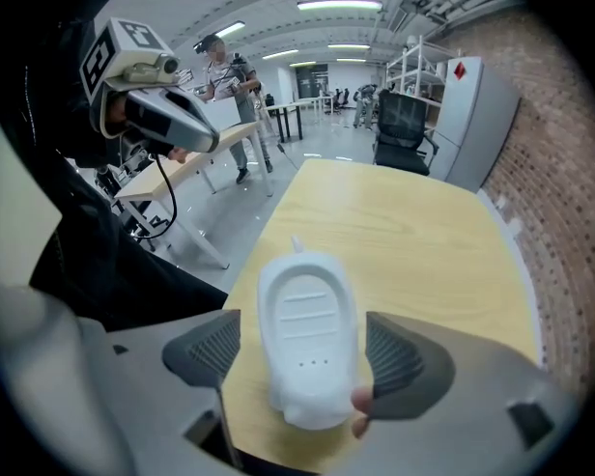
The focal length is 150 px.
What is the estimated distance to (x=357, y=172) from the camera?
33.8cm

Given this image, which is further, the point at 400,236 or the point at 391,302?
the point at 400,236

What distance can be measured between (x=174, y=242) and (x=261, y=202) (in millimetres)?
1026

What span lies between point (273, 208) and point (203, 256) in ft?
2.548

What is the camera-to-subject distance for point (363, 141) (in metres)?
2.438

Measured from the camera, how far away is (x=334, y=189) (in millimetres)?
294

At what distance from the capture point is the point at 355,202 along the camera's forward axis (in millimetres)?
264

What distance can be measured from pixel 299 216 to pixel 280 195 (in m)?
1.317

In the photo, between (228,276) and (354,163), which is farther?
(228,276)

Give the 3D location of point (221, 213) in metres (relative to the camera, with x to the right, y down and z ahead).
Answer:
(-0.796, -0.255, 1.426)

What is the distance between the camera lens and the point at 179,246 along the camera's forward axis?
1.228 meters

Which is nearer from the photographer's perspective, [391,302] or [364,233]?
[391,302]

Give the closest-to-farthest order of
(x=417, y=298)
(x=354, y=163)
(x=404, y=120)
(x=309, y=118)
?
1. (x=417, y=298)
2. (x=354, y=163)
3. (x=404, y=120)
4. (x=309, y=118)

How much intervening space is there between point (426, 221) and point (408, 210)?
0.133 ft

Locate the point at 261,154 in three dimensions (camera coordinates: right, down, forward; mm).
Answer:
(-325, -744, 1187)

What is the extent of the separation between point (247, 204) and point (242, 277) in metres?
1.410

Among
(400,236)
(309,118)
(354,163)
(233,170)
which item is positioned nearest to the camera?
(400,236)

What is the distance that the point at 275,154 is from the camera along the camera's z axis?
2.200 meters

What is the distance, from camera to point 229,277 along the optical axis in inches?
39.12

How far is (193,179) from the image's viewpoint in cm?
211.5

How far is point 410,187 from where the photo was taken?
28.6 cm

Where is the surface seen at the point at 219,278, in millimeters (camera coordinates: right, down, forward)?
(-582, 302, 995)

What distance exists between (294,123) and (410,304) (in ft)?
16.377
